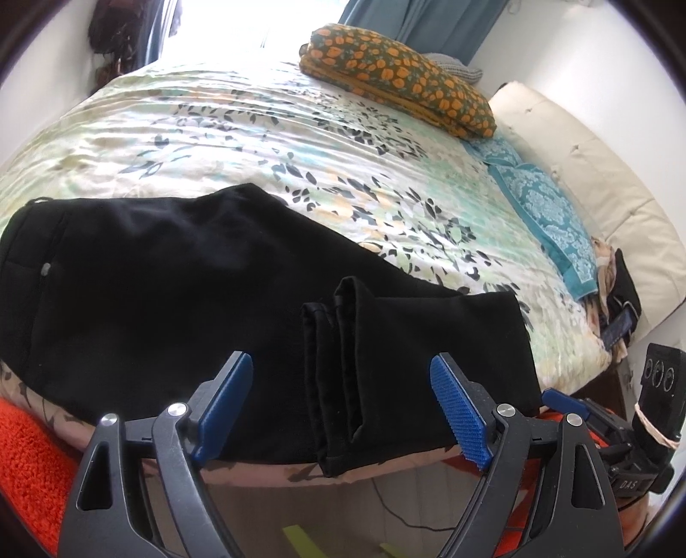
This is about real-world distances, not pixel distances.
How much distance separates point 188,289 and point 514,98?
1917mm

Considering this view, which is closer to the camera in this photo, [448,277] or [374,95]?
[448,277]

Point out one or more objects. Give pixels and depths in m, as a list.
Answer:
- floral cover (266, 141): 0.398 m
- hems (338, 369): 0.186 m
- teal cloth (544, 214): 0.733 m
- orange-patterned pillow (398, 77): 0.804 m

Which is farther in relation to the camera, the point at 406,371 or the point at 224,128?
the point at 224,128

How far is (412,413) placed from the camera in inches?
7.17

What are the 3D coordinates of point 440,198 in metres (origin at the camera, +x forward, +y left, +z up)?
(0.544, -0.227, 0.194)

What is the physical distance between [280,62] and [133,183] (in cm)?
108.8

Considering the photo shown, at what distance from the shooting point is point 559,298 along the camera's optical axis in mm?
514

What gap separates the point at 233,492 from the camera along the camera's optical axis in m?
0.427

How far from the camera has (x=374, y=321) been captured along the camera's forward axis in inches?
7.98

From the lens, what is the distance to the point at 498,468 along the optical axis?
0.153 feet

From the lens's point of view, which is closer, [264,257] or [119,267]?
[119,267]

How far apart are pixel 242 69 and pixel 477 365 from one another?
1.080 meters

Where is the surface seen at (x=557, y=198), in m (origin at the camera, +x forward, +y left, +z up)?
(0.796, -0.924, 0.366)

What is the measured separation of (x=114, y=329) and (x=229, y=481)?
144 millimetres

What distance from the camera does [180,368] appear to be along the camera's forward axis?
15.6 centimetres

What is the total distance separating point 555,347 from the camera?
1.245 ft

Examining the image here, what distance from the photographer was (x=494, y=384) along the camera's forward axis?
0.231 m
